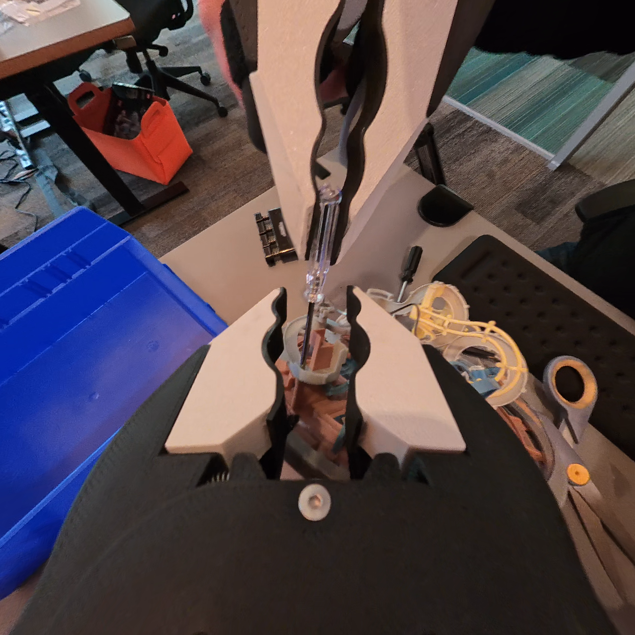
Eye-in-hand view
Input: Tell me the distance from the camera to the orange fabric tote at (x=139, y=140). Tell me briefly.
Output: Maybe 48.4 inches.
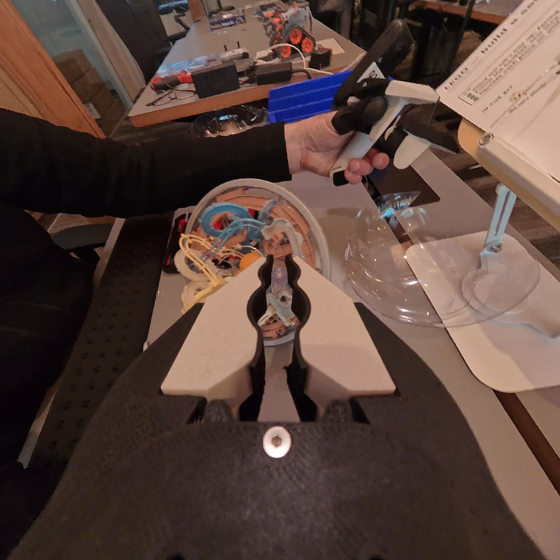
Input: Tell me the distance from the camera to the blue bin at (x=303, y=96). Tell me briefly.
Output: Maybe 25.5 inches.
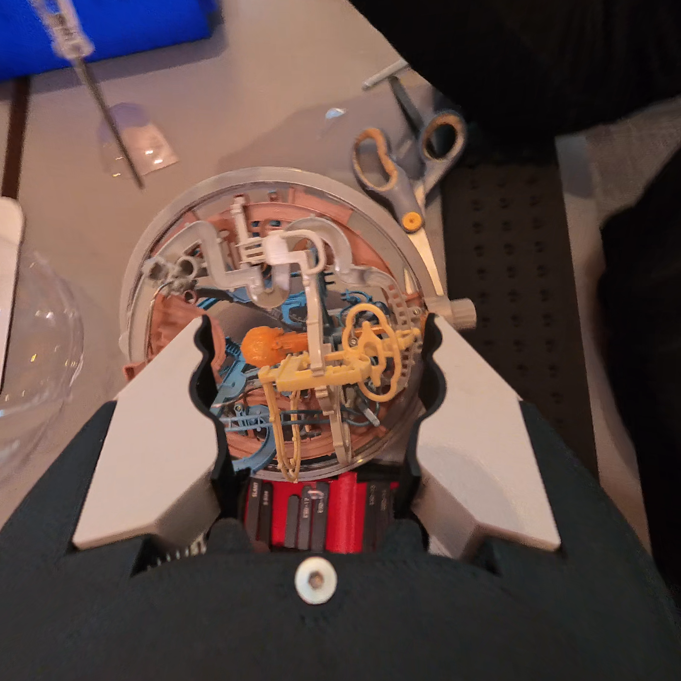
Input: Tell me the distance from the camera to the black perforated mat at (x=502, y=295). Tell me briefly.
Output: Maybe 11.7 inches.
